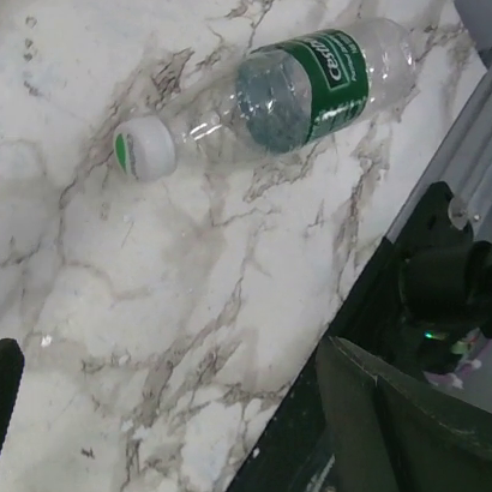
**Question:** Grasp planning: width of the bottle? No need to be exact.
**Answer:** Roughly 6 centimetres

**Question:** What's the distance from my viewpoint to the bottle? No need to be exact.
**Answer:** Roughly 29 centimetres

